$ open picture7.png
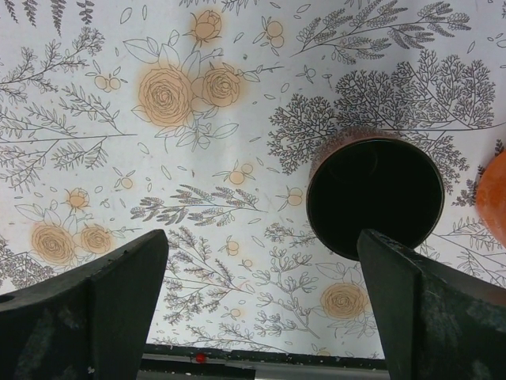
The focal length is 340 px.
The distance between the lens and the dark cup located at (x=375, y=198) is 23 centimetres.
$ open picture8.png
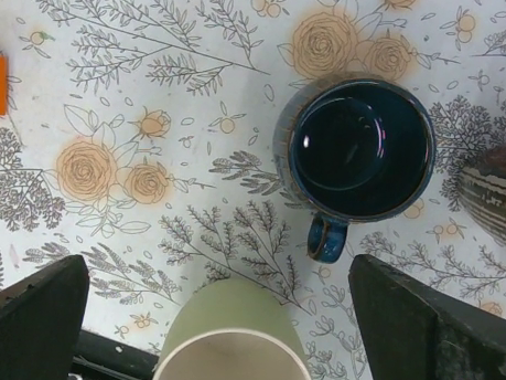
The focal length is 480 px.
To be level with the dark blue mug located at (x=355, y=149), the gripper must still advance 14 centimetres.
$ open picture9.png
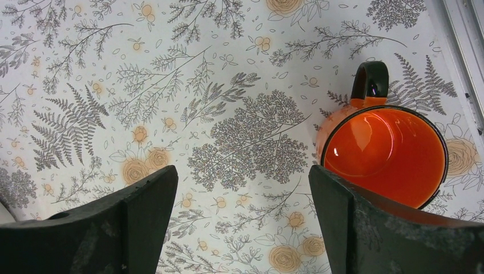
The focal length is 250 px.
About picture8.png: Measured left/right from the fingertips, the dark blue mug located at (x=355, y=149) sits 9 centimetres right.
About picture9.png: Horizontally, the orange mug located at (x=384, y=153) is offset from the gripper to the right.
